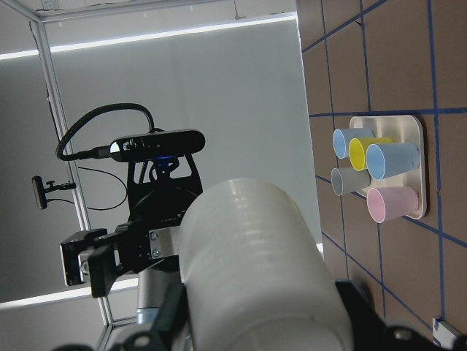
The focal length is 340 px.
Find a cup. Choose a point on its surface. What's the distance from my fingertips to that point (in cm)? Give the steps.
Where the fingertips would meet: at (259, 297), depth ≈ 16.0 cm
Cup: at (388, 204), depth ≈ 69.5 cm
Ahead = object depth - fingertip depth = 69.5 - 16.0 = 53.5 cm
Right of the fingertips ≈ 30.2 cm
Down from the fingertips ≈ 0.1 cm
Straight-line distance = sqrt(ahead^2 + right^2 + down^2) = sqrt(53.5^2 + 30.2^2 + 0.1^2) = 61.4 cm
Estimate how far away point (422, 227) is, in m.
0.718
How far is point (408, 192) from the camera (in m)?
0.715
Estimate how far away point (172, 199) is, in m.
0.293
